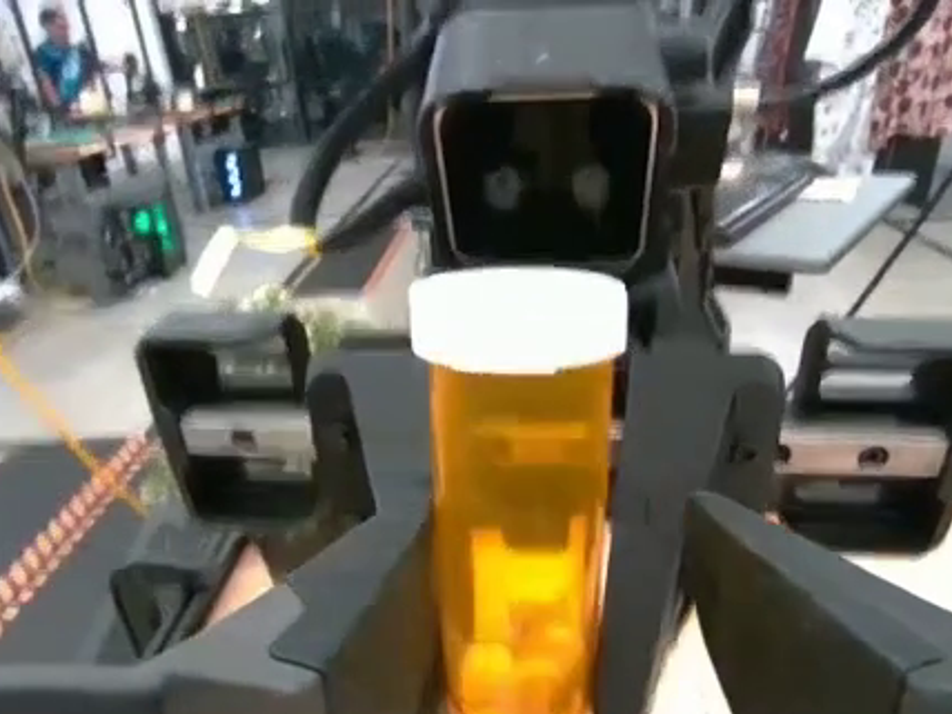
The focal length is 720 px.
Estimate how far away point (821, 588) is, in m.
0.074
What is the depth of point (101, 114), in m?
4.631
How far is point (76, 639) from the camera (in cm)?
165.4
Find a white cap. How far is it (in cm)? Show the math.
Pixel: (506, 321)
Opposite edges: (410, 321), (626, 321)
Size in pixels = 626 - 410 = 216 px
Real size ≈ 2.5 cm
Distance = focal length · real size / size in pixels = 720 · 2.5 / 216 = 8.3 cm
